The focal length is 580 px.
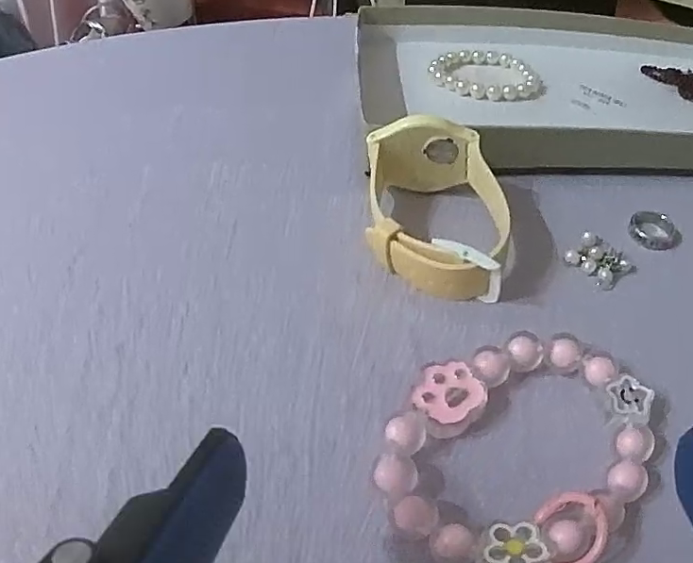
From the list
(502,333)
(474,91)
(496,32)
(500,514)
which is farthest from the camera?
(496,32)

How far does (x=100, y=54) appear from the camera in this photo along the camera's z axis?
17.21 inches

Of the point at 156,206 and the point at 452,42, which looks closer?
the point at 156,206

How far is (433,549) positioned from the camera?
140mm

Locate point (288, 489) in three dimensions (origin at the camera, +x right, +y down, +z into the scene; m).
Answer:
(-0.018, 0.059, 0.160)

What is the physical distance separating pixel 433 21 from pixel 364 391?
1.029ft

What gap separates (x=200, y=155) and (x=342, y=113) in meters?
0.084

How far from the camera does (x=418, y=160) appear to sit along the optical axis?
244 millimetres

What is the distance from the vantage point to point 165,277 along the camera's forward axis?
0.750 ft

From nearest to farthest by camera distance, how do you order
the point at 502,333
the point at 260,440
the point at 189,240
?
the point at 260,440 → the point at 502,333 → the point at 189,240

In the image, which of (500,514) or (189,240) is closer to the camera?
(500,514)

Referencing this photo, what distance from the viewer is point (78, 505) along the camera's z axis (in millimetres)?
157

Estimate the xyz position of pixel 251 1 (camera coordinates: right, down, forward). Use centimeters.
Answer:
(-14.3, -37.7, 72.2)

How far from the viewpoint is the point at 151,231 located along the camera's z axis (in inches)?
9.89

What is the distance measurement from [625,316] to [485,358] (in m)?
0.065

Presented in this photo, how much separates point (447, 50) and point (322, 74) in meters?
0.096

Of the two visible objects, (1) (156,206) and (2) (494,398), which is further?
(1) (156,206)

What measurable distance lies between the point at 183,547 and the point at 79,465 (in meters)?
0.103

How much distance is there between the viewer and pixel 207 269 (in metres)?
0.231

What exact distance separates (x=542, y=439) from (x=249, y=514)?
0.090 m

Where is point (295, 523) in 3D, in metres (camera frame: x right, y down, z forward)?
(-0.016, 0.067, 0.152)

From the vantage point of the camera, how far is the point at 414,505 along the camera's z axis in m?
0.144

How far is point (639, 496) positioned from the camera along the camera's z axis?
147mm
